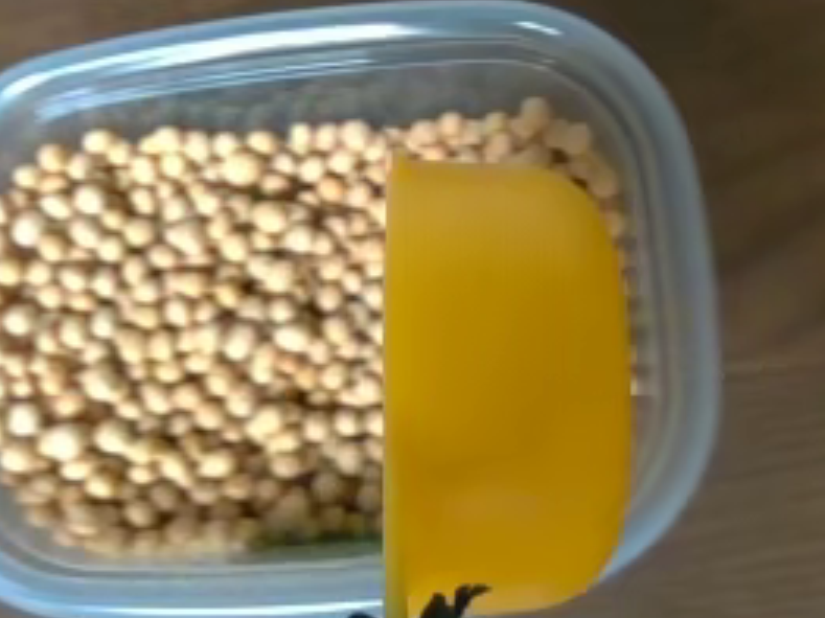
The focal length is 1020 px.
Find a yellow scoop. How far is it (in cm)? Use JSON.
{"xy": [506, 330], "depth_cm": 11.3}
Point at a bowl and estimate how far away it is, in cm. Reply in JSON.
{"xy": [403, 61], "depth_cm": 21.3}
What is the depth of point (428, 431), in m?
0.112
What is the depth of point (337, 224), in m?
0.228
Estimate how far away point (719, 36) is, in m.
0.265
